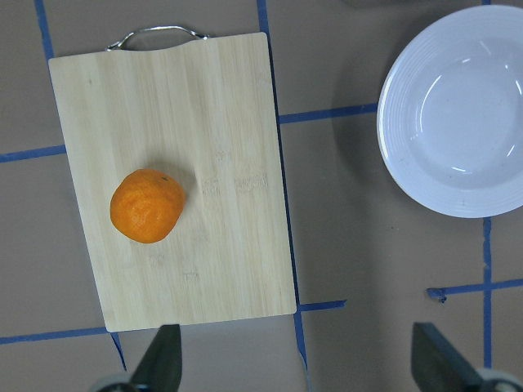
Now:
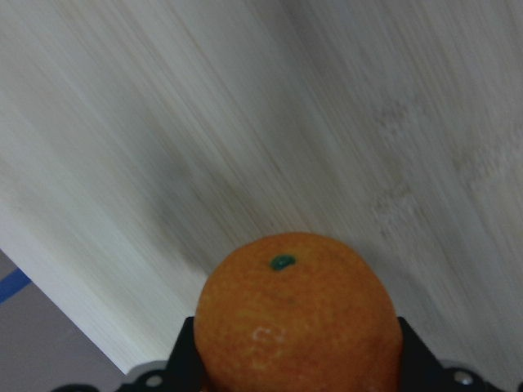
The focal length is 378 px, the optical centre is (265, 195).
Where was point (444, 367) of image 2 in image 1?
on the gripper
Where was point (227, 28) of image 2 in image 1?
[176, 63]
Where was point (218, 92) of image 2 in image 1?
[165, 85]
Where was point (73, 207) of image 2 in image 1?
[89, 111]
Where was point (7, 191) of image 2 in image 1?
[62, 95]
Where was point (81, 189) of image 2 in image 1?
[95, 105]
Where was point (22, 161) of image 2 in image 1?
[74, 85]
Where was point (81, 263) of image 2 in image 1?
[83, 137]
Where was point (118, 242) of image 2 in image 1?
[103, 133]
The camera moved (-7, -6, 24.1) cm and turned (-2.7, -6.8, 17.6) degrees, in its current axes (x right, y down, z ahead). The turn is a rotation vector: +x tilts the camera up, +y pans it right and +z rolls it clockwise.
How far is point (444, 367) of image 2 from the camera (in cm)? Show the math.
Match in image 1: it moves with the camera, so can't triangulate
Depth by eye ~ 10.9 cm
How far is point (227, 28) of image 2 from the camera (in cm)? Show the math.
Match in image 1: (176, 63)
Lens distortion: small
With the camera's turn undone = (176, 63) rotated by (2.7, 6.8, -17.6) degrees = (183, 73)
Parallax in y = 73 - 28 = 45 px
Pixels from centre = 73 - 195 = -122 px
Depth = (focal length * move down - pixels from centre * move ahead) / parallax = (378 * (-6) - (-122) * 24.1) / 45 = (-2268 - (-2940.2)) / 45 = 672.2 / 45 = 14.9 cm
